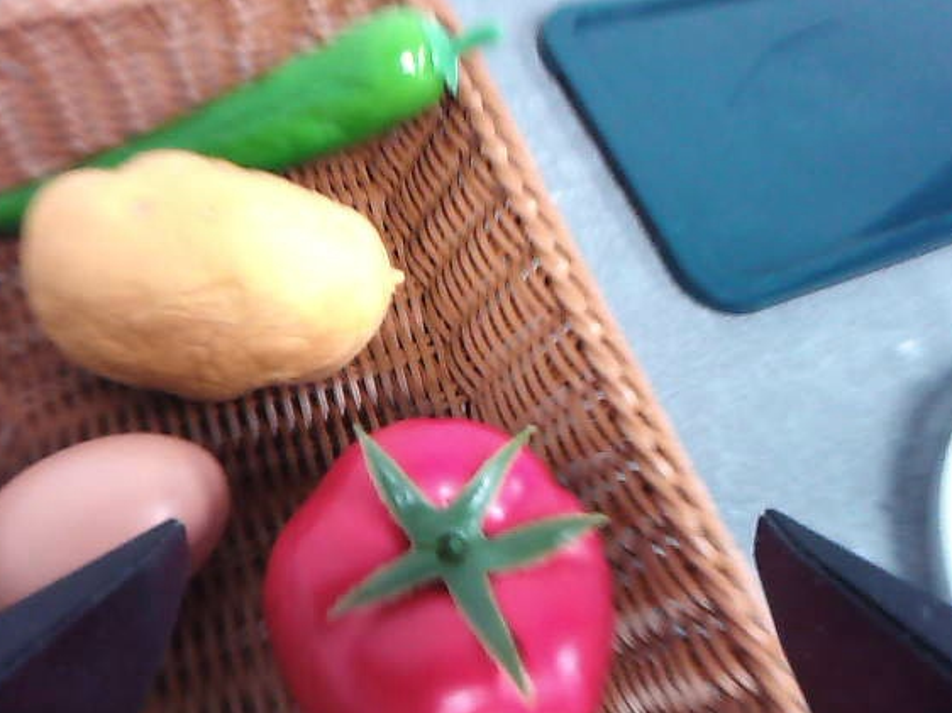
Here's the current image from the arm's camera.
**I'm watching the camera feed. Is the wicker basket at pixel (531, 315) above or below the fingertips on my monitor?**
Above

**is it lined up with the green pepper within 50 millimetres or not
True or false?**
False

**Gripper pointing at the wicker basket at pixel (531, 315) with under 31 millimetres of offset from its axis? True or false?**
True

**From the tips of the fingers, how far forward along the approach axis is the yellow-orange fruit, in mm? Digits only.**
79

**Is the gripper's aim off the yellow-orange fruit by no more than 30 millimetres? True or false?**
False

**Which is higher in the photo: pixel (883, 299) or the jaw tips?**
Pixel (883, 299)

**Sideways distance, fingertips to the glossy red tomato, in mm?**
left by 8

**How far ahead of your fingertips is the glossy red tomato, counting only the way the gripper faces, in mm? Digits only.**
19

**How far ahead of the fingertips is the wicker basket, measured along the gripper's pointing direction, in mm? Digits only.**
105

